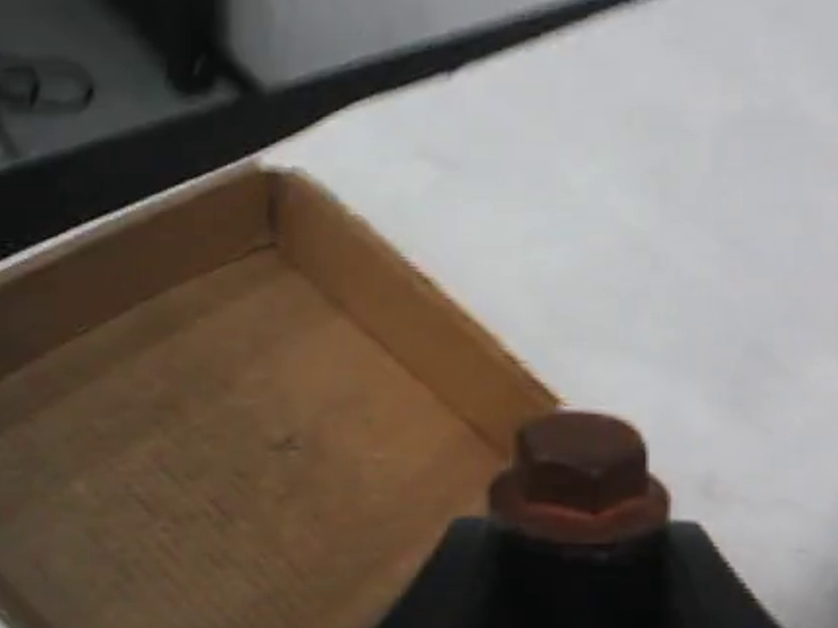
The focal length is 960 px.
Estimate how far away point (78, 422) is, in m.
0.32
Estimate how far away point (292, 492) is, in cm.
32.3
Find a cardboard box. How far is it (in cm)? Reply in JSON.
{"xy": [216, 422], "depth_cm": 33.3}
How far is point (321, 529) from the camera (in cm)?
31.7
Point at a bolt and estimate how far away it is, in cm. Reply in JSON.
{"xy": [580, 457], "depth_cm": 10.4}
